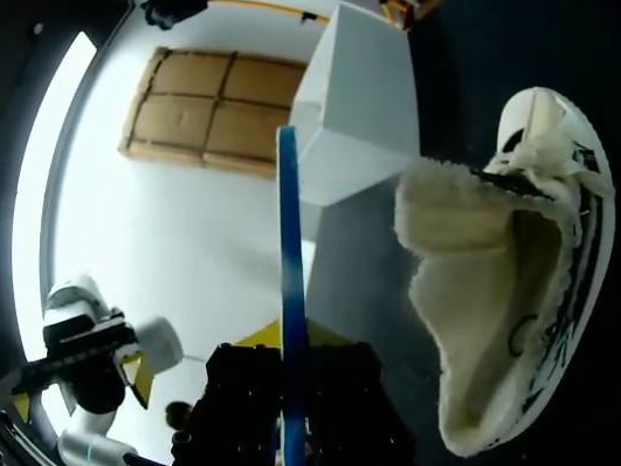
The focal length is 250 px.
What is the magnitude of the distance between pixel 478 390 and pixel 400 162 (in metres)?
0.284

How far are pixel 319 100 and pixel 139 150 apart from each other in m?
1.211

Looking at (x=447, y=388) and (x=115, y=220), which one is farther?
(x=115, y=220)

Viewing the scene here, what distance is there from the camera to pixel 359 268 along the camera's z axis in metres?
0.416

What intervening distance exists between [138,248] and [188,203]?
0.457 metres

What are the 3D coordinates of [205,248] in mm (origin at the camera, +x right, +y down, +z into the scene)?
(-629, 96, 1390)

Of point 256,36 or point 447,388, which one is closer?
point 447,388

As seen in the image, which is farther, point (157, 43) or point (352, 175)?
point (157, 43)

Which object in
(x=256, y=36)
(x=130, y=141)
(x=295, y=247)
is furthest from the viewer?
(x=256, y=36)

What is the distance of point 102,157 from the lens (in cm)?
121.1

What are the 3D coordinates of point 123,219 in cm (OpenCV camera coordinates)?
(-120.3, -8.7, 126.7)

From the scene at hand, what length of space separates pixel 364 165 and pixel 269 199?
1.166 metres

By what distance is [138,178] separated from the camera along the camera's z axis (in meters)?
1.282

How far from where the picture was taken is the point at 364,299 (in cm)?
37.9

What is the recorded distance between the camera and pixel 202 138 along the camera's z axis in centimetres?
125.0

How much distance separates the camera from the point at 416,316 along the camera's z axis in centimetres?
25.4

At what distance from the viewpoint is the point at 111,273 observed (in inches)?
49.28

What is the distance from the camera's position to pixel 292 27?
141.8 cm

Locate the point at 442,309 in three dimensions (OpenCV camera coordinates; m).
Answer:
(0.079, 0.045, 0.127)

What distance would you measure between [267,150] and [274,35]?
100.9 cm

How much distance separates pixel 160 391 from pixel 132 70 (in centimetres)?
240.8

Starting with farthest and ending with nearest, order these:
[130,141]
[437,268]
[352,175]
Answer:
[130,141] → [352,175] → [437,268]

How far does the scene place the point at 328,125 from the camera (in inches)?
10.38
